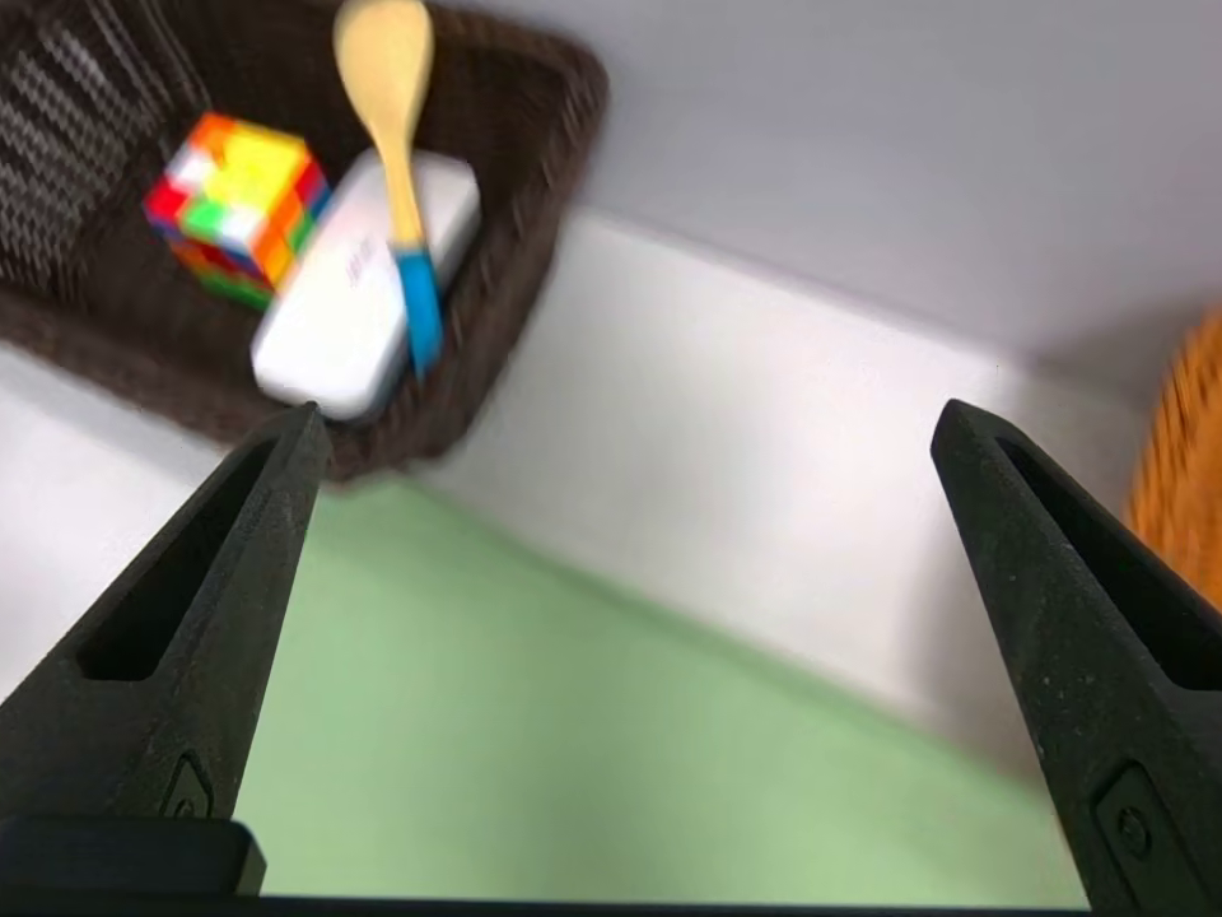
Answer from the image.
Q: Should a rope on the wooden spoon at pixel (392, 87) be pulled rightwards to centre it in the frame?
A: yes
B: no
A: A
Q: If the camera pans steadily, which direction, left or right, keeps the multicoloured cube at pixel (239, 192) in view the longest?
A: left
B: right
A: A
